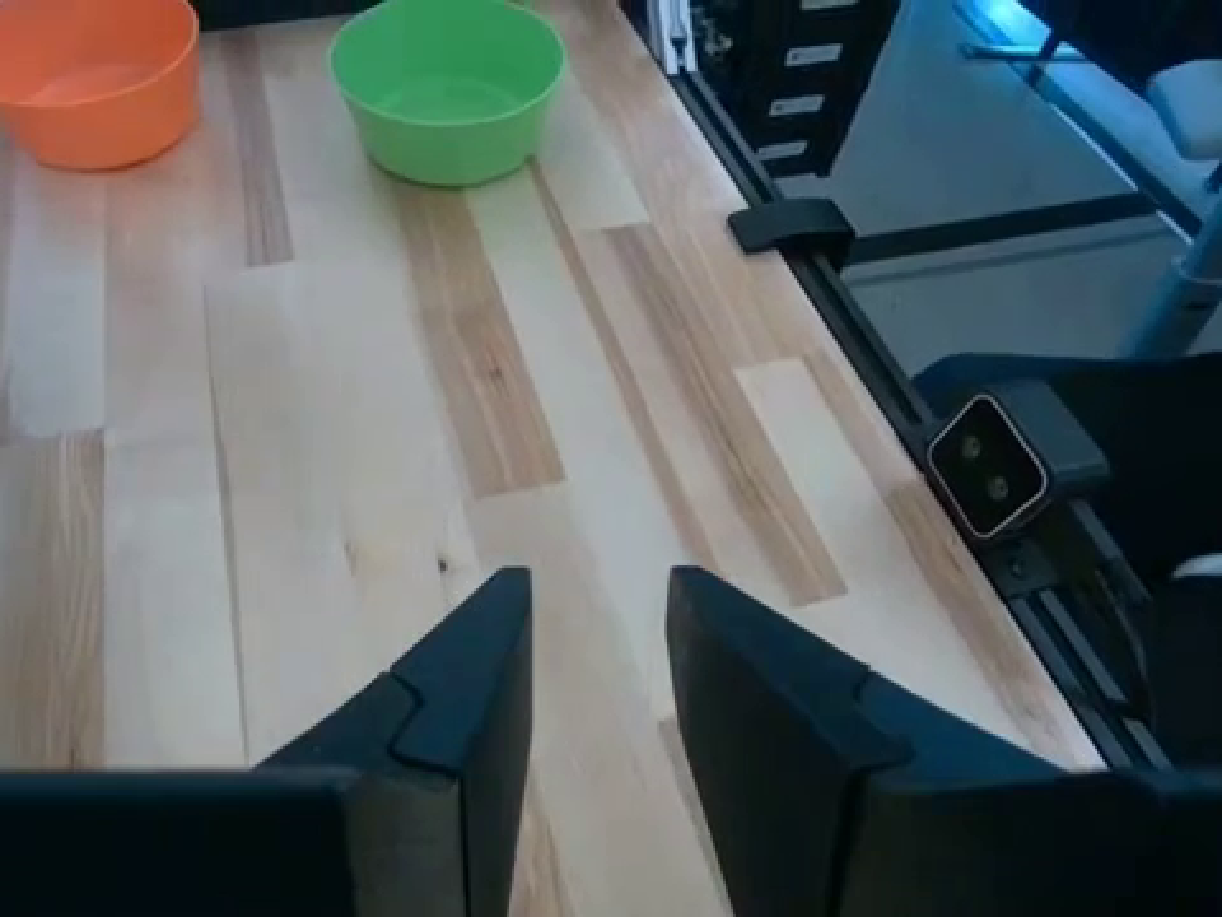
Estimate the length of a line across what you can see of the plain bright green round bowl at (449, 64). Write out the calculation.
Real span ≈ 11.0 cm
Opposite edges: (342, 92), (551, 92)
Apparent span = 551 - 342 = 209 px
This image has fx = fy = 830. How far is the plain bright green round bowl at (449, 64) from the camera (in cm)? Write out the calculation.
Depth = focal length · real span / apparent span = 830 · 11.0 / 209 = 43.7 cm
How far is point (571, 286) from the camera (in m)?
0.390
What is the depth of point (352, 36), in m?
0.431
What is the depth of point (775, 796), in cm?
7.2
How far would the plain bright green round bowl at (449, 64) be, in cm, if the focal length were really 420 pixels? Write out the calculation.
Depth = focal length · real span / apparent span = 420 · 11.0 / 209 = 22.1 cm
